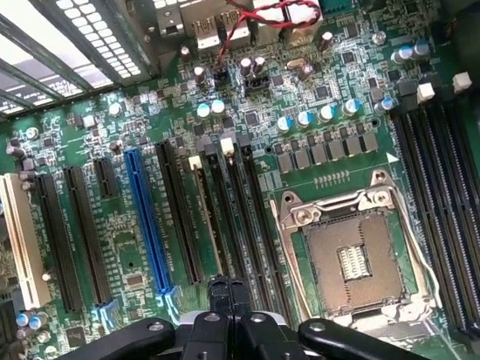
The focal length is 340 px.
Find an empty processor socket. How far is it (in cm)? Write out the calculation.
Pixel: (349, 260)
Opposite edges: (342, 217), (367, 310)
Size in the image = √((367 - 342)² + (310 - 217)²) = 96 px
Physical size ≈ 5.7 cm
Depth = focal length × physical size / size in the image = 340 × 5.7 / 96 = 20.2 cm
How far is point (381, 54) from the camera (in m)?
0.208
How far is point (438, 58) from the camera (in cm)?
20.5
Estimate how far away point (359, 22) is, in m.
0.210
